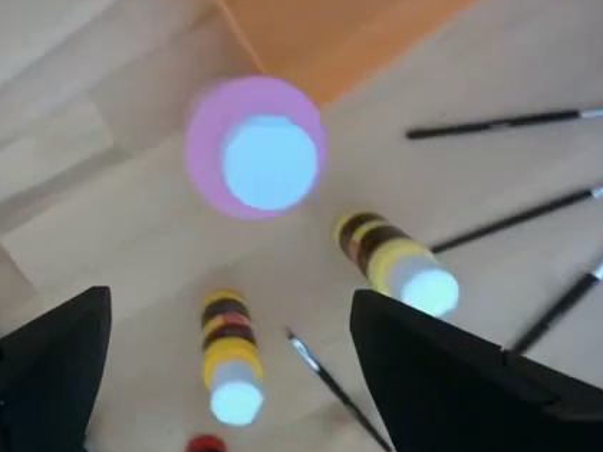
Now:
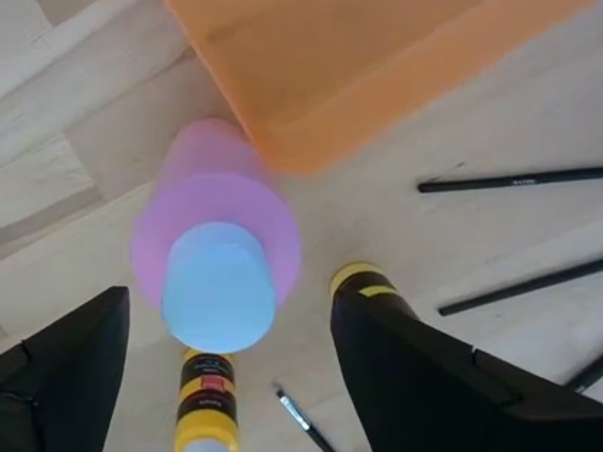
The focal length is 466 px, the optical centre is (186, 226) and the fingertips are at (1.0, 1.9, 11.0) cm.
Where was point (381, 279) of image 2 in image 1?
[379, 219]
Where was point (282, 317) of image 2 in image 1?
[291, 263]
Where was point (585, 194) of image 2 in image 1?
[555, 136]
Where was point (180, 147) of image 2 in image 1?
[201, 96]
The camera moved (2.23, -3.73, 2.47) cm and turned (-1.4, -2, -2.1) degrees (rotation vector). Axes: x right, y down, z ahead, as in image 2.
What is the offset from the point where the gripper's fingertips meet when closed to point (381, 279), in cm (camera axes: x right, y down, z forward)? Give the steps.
In image 1: (379, 219)
Lens distortion: small
Corrected for the turn = (379, 219) rotated by (1.4, 2, 2.1) degrees = (399, 215)
Shift in y = 215 − 279 = -64 px
Pixels from centre = 215 − 226 = -11 px
Depth = (focal length × move down − pixels from centre × move ahead) ÷ shift = (466 × (-3.73) − (-11) × 2.47) ÷ (-64) = (-1738.18 − (-27.17)) ÷ (-64) = -1711.01 ÷ (-64) = 26.7 cm
Right of the camera = (x − centre x) × depth ÷ focal length = (381 − 186) × 26.7 ÷ 466 = 11.2 cm
Down from the camera = (y − centre y) × depth ÷ focal length = (279 − 226) × 26.7 ÷ 466 = 3.0 cm
Offset = (right, down, depth) − fingertips = (11.2, 3.0, 26.7) − (1.0, 1.9, 11.0) = (10.2, 1.1, 15.7) cm
Is that point where the fingertips would close? no
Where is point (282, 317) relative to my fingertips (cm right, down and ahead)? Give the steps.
In image 1: (291, 263)
Lens distortion: small
Corrected for the turn = (291, 263) rotated by (1.4, 2, 2.1) degrees = (307, 256)
Shift in y = 256 − 317 = -61 px
Pixels from centre = 256 − 226 = 30 px
Depth = (focal length × move down − pixels from centre × move ahead) ÷ shift = (466 × (-3.73) − 30 × 2.47) ÷ (-61) = (-1738.18 − 74.1) ÷ (-61) = -1812.28 ÷ (-61) = 29.7 cm
Right of the camera = (x − centre x) × depth ÷ focal length = (282 − 186) × 29.7 ÷ 466 = 6.1 cm
Down from the camera = (y − centre y) × depth ÷ focal length = (317 − 226) × 29.7 ÷ 466 = 5.8 cm
Offset = (right, down, depth) − fingertips = (6.1, 5.8, 29.7) − (1.0, 1.9, 11.0) = (5.1, 3.9, 18.7) cm
Is that point where the fingertips would close? no
